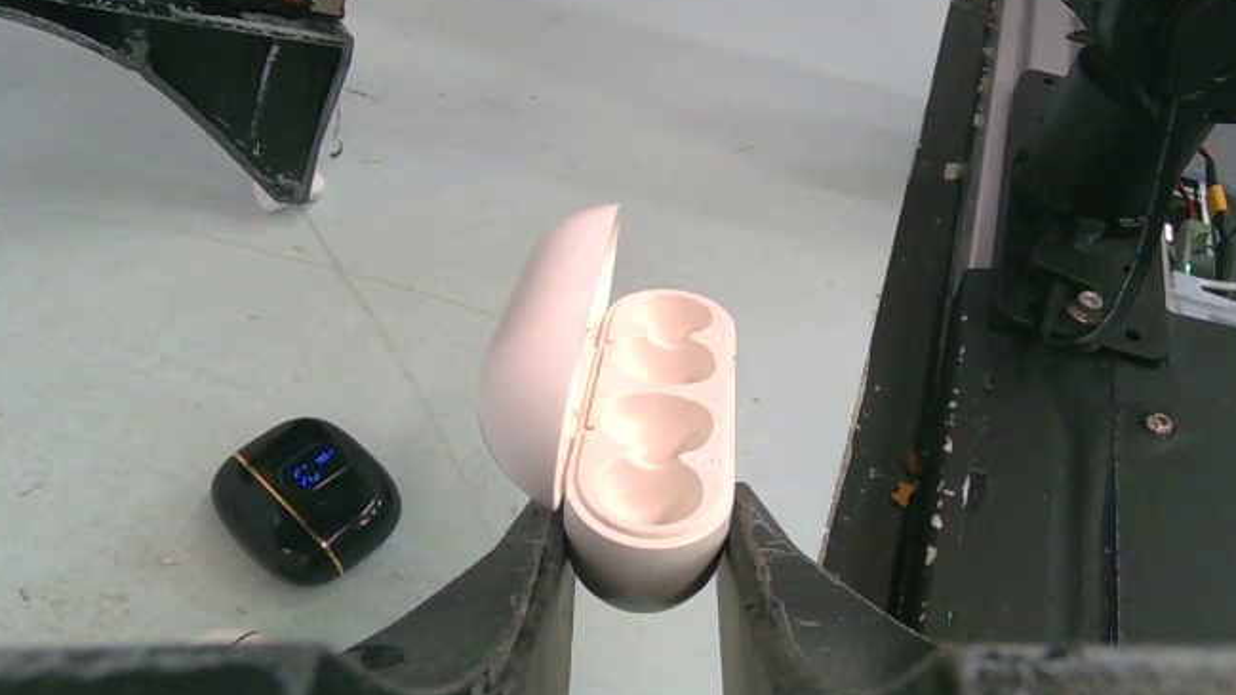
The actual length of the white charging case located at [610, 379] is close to 0.063 meters.
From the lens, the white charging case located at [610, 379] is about 0.129 meters away.
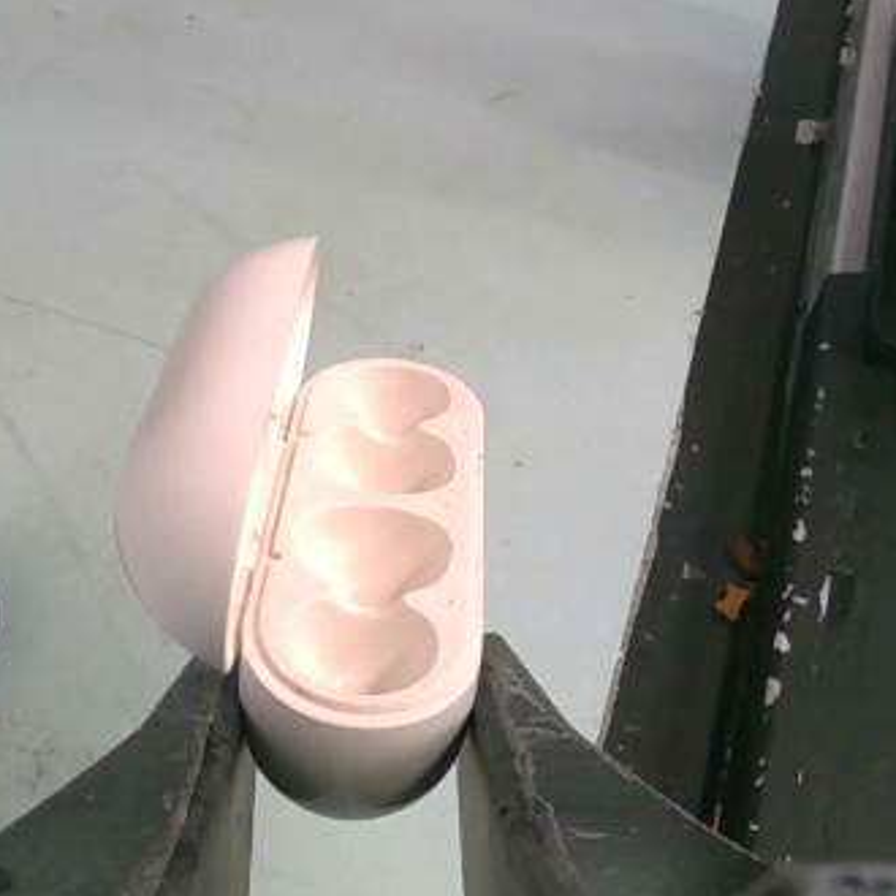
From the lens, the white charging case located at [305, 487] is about 0.129 meters away.
